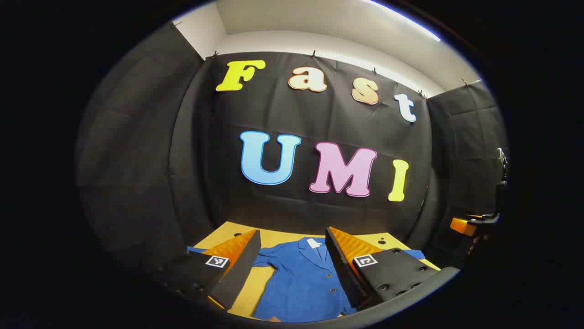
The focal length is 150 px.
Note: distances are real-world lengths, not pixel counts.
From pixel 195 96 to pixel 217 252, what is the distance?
1.117 meters

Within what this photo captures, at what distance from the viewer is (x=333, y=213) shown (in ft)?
2.543

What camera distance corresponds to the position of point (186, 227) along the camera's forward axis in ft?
2.350

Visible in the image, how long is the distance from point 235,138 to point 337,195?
0.686m

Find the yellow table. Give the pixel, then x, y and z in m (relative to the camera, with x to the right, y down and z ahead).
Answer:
(267, 237), at (-0.141, 0.438, 0.718)

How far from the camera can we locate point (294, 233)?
2.632ft

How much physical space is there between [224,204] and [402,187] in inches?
45.34

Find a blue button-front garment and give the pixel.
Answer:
(300, 283)

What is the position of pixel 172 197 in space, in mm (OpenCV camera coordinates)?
(-773, 215, 684)

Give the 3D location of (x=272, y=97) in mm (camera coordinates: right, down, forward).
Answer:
(-120, -468, 763)

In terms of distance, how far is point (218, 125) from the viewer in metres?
0.771

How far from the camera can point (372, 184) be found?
0.760 m

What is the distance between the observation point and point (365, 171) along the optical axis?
0.756 metres

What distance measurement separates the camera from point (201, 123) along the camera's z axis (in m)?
0.772

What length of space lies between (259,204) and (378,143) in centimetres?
81.1

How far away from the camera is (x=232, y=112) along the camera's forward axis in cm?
76.5
